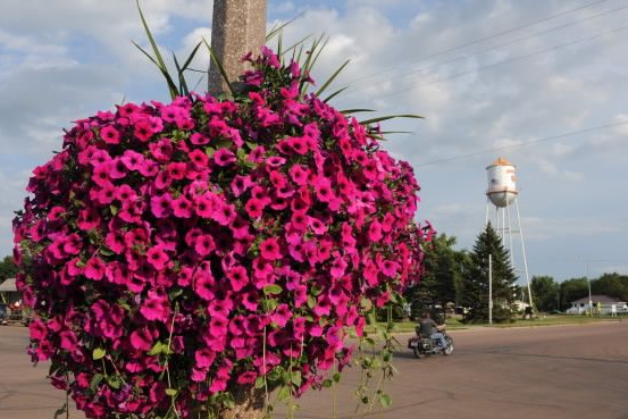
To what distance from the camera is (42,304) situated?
2968 mm

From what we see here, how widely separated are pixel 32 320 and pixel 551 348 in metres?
22.6

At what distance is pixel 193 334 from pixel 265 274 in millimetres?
421

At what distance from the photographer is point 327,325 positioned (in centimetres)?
290

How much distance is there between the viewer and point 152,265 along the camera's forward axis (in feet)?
8.48

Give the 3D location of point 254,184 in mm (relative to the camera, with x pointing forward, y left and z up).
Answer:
(2686, 231, 98)

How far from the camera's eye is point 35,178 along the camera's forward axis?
9.71ft

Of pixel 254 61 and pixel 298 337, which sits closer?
pixel 298 337

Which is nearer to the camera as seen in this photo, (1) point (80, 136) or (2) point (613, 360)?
(1) point (80, 136)

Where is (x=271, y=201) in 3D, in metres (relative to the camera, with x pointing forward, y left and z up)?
(2.69, 0.16, 0.03)

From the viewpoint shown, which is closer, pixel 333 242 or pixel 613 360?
pixel 333 242

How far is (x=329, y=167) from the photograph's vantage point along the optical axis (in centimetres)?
291

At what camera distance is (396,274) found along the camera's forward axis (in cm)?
327

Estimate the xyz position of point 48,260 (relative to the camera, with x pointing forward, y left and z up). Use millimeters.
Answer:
(2703, 1051, -202)

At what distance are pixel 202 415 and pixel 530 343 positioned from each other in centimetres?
2416

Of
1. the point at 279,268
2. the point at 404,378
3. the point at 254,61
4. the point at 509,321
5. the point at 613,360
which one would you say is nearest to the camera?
the point at 279,268

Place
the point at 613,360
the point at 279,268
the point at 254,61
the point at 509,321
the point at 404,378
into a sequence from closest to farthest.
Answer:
1. the point at 279,268
2. the point at 254,61
3. the point at 404,378
4. the point at 613,360
5. the point at 509,321

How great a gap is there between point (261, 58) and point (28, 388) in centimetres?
1107

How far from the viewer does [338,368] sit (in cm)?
332

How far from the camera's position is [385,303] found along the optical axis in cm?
328

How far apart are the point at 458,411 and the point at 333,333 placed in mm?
7936

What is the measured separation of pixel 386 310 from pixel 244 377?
90cm

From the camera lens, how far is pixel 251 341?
271 centimetres
